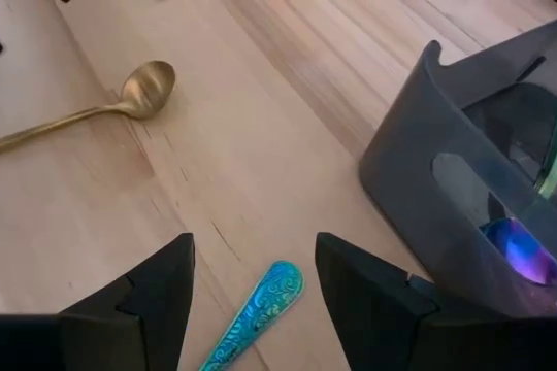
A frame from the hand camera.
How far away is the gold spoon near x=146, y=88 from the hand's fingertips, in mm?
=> The fingertips are 140mm from the gold spoon near x=146, y=88.
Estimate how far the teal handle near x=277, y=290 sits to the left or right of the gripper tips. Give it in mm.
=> 14mm right, approximately.
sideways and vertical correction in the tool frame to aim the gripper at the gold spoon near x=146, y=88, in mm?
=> The sideways and vertical offset from the gripper's axis to the gold spoon near x=146, y=88 is 62mm left and 40mm up.
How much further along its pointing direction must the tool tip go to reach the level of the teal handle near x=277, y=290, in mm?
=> Around 46mm forward.
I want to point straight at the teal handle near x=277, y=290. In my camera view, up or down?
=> In the picture, down.
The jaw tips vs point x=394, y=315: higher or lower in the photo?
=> The jaw tips are higher in the photo.
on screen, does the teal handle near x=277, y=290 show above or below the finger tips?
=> In the picture, the teal handle near x=277, y=290 is below the finger tips.
